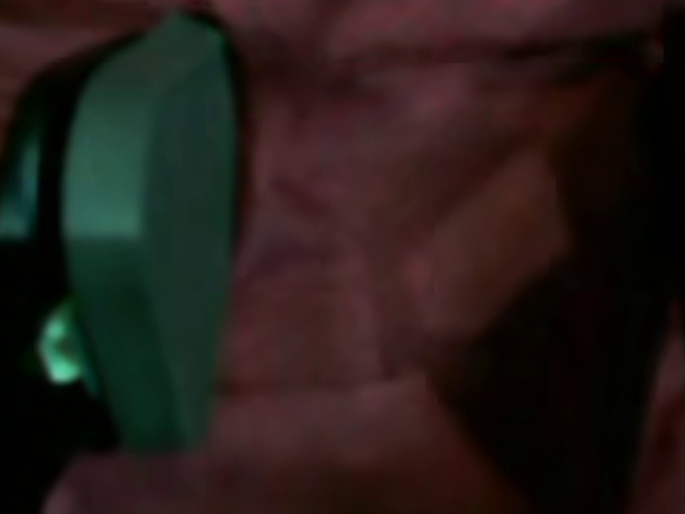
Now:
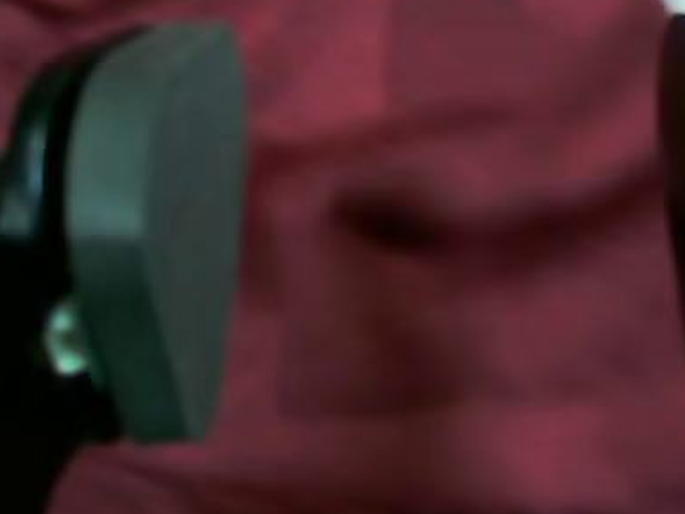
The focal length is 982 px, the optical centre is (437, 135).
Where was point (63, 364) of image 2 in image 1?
on the gripper
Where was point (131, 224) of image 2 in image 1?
on the gripper
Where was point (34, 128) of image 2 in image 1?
on the gripper
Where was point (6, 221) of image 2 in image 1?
on the gripper
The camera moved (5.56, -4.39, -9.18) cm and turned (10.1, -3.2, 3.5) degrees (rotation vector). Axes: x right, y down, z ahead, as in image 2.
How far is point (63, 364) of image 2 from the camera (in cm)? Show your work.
Match in image 1: it moves with the camera, so can't triangulate
Depth ≈ 8.4 cm
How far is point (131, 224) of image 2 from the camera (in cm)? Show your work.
Match in image 1: it moves with the camera, so can't triangulate
Depth ≈ 7.8 cm
